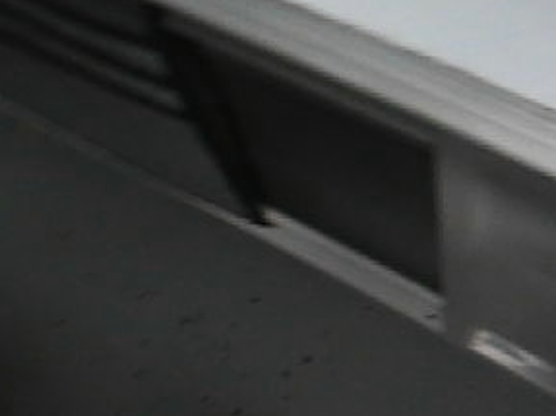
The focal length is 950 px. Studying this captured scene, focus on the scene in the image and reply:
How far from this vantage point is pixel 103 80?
0.589m

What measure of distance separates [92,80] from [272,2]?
30.8 cm

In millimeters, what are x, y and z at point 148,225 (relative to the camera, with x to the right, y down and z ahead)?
(-168, 22, 1243)

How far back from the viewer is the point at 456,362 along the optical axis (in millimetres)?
1107

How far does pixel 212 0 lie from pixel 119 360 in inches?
36.09

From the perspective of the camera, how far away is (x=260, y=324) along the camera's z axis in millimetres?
1168

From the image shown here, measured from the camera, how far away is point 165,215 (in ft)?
4.075

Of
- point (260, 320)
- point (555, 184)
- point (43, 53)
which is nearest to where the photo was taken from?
point (555, 184)

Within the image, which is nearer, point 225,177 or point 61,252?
point 225,177

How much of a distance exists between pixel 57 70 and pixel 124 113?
0.165 ft

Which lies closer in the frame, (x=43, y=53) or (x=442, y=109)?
(x=442, y=109)

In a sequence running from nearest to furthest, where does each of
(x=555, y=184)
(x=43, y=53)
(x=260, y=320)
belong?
(x=555, y=184)
(x=43, y=53)
(x=260, y=320)

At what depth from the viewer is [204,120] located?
57.2cm

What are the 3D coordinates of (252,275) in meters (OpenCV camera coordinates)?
(-0.031, 0.085, 1.192)

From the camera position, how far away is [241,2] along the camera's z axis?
1.050 ft

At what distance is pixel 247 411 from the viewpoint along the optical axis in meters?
1.130

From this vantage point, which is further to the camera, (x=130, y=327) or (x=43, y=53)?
(x=130, y=327)

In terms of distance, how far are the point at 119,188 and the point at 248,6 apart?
97.0cm

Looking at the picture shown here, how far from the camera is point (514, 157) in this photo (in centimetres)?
28.6

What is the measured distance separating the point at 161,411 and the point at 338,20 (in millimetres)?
913

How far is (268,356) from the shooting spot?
115.1cm

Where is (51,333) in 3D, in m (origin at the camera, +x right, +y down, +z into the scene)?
(-0.283, 0.157, 1.218)

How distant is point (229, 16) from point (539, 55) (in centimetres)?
10.8
